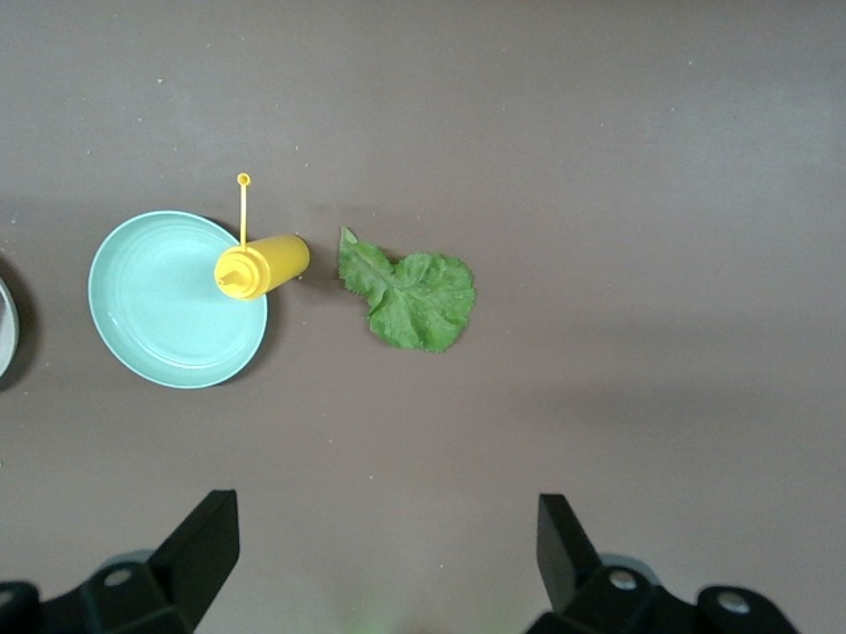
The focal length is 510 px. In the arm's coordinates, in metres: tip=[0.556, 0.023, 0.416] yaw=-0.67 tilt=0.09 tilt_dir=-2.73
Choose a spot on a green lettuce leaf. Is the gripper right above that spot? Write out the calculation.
Green lettuce leaf: at (421, 297)
Spot straight below the gripper: (428, 301)
Offset right in the picture ≈ -0.008 m
Offset up in the picture ≈ 0.005 m
Picture right, in the arm's axes = (cos(yaw), sin(yaw)) = (cos(-0.67), sin(-0.67)) = (0.784, -0.621)
Picture up, in the arm's axes = (-sin(yaw), cos(yaw)) = (0.621, 0.784)
Move = offset right * picture right + offset up * picture up = -0.008 * (0.784, -0.621) + 0.005 * (0.621, 0.784) = (-0.003, 0.009) m
New position = tip + move = (0.556, 0.023) + (-0.003, 0.009) = (0.553, 0.032) m
Length of the move = sqrt((-0.003)^2 + 0.009^2) = 0.009 m
Lined up (within 0.02 m)? 0.009 < 0.02, so yes
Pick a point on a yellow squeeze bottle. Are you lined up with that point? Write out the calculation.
Yellow squeeze bottle: at (251, 270)
Spot straight below the gripper: (428, 301)
Offset right in the picture ≈ -0.142 m
Offset up in the picture ≈ 0.050 m
Picture right, in the arm's axes = (cos(yaw), sin(yaw)) = (cos(-0.67), sin(-0.67)) = (0.784, -0.621)
Picture up, in the arm's axes = (-sin(yaw), cos(yaw)) = (0.621, 0.784)
Move = offset right * picture right + offset up * picture up = -0.142 * (0.784, -0.621) + 0.050 * (0.621, 0.784) = (-0.080, 0.127) m
New position = tip + move = (0.556, 0.023) + (-0.080, 0.127) = (0.476, 0.150) m
Length of the move = sqrt((-0.080)^2 + 0.127^2) = 0.150 m
Lined up (within 0.02 m)? 0.150 >= 0.02, so no
